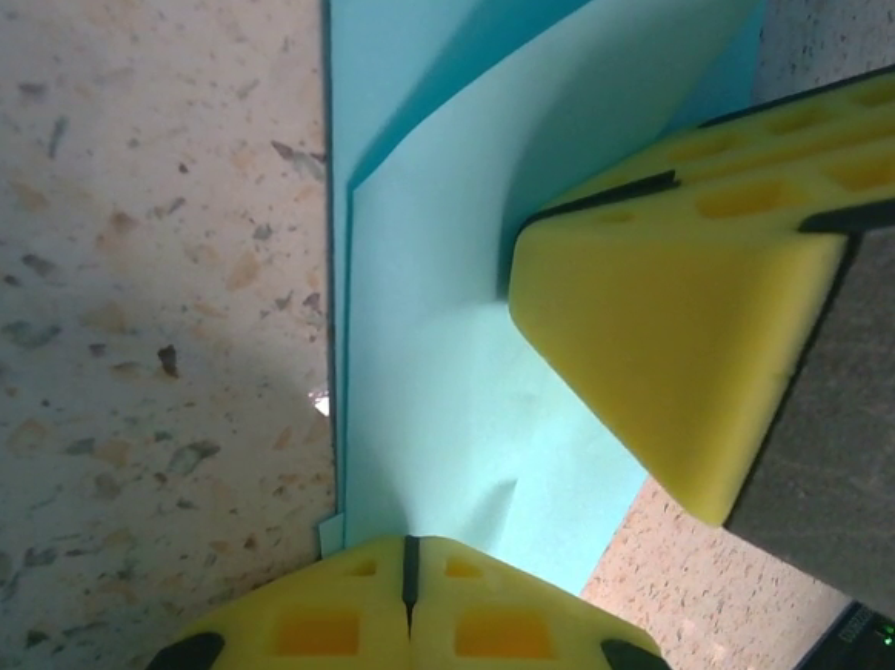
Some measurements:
the blue paper sheet near column 469, row 446 L-R distance from jaws = Right: 0.9 centimetres.
axial distance tip to the blue paper sheet near column 469, row 446 = 1.1 centimetres.
